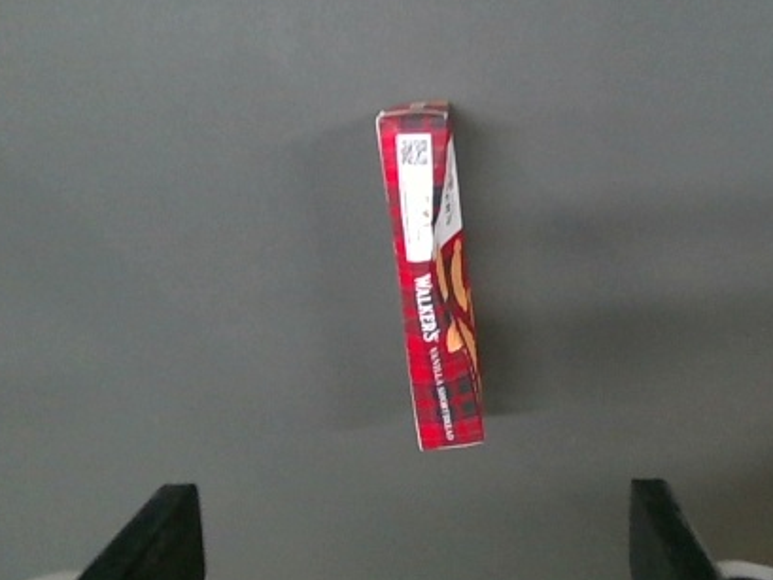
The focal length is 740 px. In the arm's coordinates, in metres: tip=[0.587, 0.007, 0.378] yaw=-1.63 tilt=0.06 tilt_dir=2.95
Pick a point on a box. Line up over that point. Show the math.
Box: at (414, 129)
Spot straight below the gripper: (446, 226)
Gap right in the picture ≈ -0.017 m
Gap up in the picture ≈ 0.062 m
Picture right, in the arm's axes = (cos(yaw), sin(yaw)) = (cos(-1.63), sin(-1.63)) = (-0.059, -0.998)
Picture up, in the arm's axes = (-sin(yaw), cos(yaw)) = (0.998, -0.059)
Move = gap right × picture right + gap up × picture up = -0.017 × (-0.059, -0.998) + 0.062 × (0.998, -0.059) = (0.063, 0.013) m
New position = tip + move = (0.587, 0.007) + (0.063, 0.013) = (0.650, 0.020) m
Distance to move = √(0.063² + 0.013²) = 0.064 m
Lined up to begin with (within 0.02 m)? 0.064 ≥ 0.02, so no
